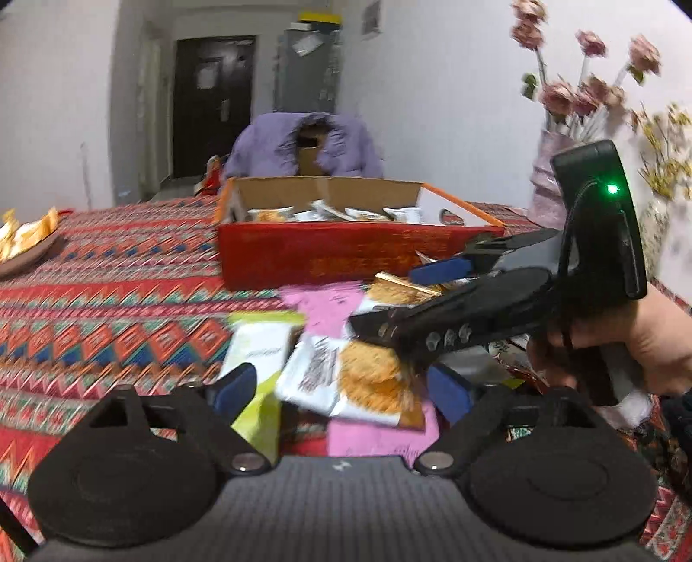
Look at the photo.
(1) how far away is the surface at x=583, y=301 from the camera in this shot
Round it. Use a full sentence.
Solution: The z-distance from the camera to the surface at x=583, y=301 is 12 cm.
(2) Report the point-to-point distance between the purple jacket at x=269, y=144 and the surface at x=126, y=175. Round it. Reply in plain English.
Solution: Straight-line distance, the purple jacket at x=269, y=144 to the surface at x=126, y=175: 220 cm.
